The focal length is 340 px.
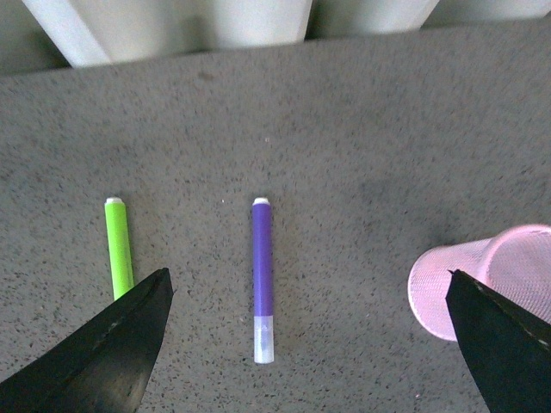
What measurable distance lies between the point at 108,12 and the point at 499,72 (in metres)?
0.380

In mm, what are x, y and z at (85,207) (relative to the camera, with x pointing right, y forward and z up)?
(-157, 283, 3)

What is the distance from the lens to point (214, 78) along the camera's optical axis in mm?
324

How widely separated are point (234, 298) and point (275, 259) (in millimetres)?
46

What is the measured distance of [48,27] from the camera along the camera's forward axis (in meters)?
0.283

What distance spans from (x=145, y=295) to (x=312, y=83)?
297 millimetres

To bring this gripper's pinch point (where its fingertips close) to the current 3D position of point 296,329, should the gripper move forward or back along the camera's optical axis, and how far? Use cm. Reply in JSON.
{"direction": "forward", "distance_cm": 17.8}

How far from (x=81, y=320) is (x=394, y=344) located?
0.251 m

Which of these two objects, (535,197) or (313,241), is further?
(535,197)

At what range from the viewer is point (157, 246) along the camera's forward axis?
28.2 centimetres

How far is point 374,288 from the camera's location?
0.294 m

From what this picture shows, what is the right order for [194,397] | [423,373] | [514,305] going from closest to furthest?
[514,305] → [194,397] → [423,373]

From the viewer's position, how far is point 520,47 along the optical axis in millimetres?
371

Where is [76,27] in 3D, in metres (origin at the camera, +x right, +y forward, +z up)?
(-0.157, 0.268, 0.146)

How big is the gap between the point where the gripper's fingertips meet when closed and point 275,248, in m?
0.191

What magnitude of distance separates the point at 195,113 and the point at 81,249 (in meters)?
0.151

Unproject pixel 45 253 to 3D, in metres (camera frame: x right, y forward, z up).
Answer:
(-0.183, 0.271, -0.033)

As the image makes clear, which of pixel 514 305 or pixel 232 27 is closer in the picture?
pixel 514 305

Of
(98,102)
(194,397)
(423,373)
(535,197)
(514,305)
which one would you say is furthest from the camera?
(535,197)

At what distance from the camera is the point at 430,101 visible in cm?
34.3

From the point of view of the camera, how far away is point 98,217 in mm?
282

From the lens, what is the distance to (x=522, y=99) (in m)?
0.355

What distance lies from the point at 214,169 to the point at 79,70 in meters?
0.155

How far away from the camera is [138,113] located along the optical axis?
0.308 metres

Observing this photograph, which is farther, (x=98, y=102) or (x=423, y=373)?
(x=98, y=102)

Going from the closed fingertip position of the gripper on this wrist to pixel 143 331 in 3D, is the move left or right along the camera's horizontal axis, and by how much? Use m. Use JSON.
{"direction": "left", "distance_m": 0.041}

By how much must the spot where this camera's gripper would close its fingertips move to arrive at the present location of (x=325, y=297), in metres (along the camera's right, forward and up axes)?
(0.033, 0.186, -0.050)
